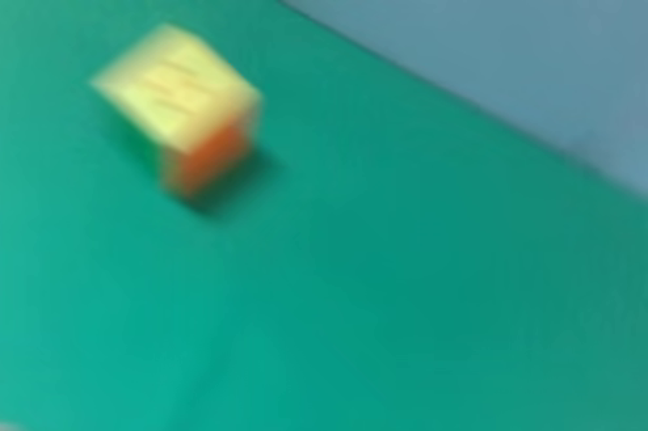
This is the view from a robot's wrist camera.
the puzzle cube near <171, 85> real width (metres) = 0.06
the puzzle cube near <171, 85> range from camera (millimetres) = 446
